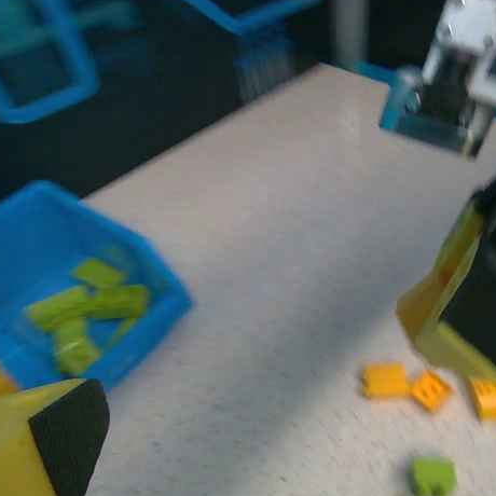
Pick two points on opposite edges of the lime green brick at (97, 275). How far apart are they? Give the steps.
Physical size ≈ 3.3 cm
Edge pixels: (93, 286), (104, 263)
Size in pixels = √((104 - 93)² + (286 - 263)²) = 25 px
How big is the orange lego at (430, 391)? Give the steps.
Physical size ≈ 3.0 cm
Edge pixels: (417, 380), (443, 402)
Size in pixels = √((443 - 417)² + (402 - 380)²) = 34 px
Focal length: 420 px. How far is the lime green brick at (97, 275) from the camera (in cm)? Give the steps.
Depth = focal length × physical size / size in pixels = 420 × 3.3 / 25 = 55.4 cm
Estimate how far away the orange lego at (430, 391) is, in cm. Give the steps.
Depth = focal length × physical size / size in pixels = 420 × 3.0 / 34 = 37.1 cm
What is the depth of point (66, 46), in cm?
55.0
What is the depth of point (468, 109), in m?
0.147
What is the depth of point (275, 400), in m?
0.413
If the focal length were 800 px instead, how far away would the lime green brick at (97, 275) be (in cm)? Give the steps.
Depth = focal length × physical size / size in pixels = 800 × 3.3 / 25 = 105.6 cm
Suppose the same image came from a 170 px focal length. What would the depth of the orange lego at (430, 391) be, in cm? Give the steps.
Depth = focal length × physical size / size in pixels = 170 × 3.0 / 34 = 15.0 cm
